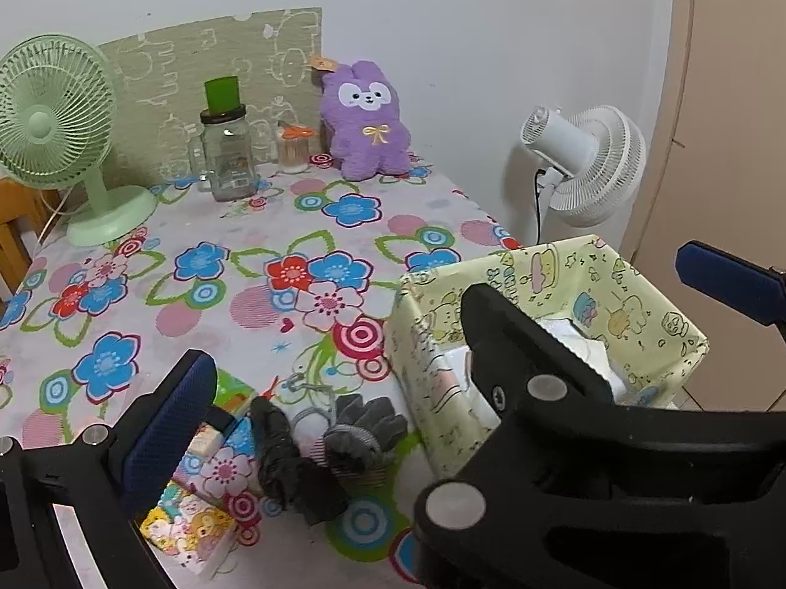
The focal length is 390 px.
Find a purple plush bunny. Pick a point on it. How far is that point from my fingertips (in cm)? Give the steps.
Where the fingertips would meet: pixel (373, 344), depth ≈ 13.1 cm
Purple plush bunny: pixel (366, 119), depth ≈ 59.6 cm
Ahead = object depth - fingertip depth = 59.6 - 13.1 = 46.5 cm
Right of the fingertips ≈ -1.1 cm
Down from the fingertips ≈ -23.3 cm
Distance = √(ahead² + right² + down²) = √(46.5² + (-1.1)² + (-23.3)²) = 52.0 cm
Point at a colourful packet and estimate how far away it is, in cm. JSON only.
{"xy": [188, 520], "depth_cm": 17.5}
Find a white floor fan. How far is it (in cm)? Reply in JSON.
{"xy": [589, 163], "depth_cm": 70.7}
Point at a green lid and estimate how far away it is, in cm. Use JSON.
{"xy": [222, 94], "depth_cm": 49.3}
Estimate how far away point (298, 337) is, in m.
0.345
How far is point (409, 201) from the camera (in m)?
0.556
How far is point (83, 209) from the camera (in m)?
0.520
